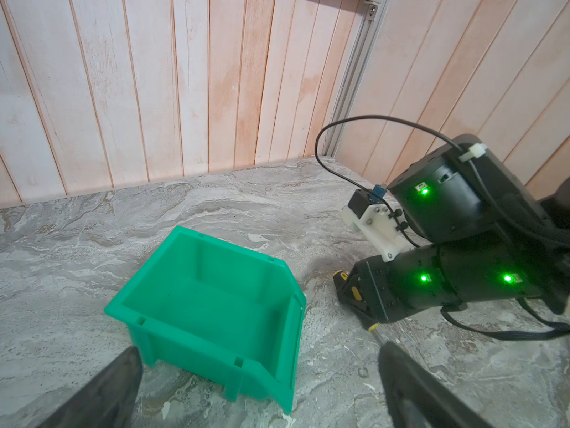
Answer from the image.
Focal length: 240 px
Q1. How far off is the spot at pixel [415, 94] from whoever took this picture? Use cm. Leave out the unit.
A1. 60.6

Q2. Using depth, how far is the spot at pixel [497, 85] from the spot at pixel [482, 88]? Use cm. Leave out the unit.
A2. 2.0

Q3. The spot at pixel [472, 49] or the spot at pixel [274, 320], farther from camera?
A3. spot at pixel [472, 49]

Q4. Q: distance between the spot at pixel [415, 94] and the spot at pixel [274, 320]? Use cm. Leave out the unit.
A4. 58.8

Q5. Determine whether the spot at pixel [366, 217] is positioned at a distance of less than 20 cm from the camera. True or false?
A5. false

